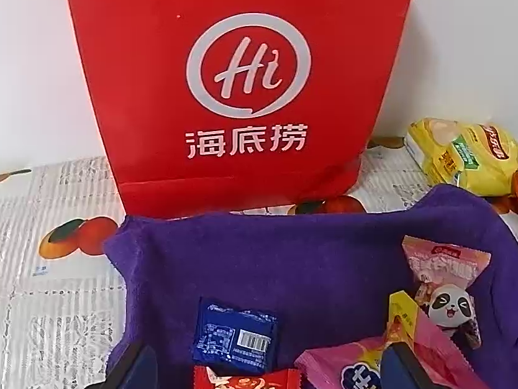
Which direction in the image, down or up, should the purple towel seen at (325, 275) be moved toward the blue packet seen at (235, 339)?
Down.
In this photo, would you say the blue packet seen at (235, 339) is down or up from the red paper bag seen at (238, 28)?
Down.
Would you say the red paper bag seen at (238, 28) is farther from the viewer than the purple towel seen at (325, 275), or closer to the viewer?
Closer.
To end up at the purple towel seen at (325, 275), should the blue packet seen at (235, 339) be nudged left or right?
Right.
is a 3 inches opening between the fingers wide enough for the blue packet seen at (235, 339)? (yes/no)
Yes.
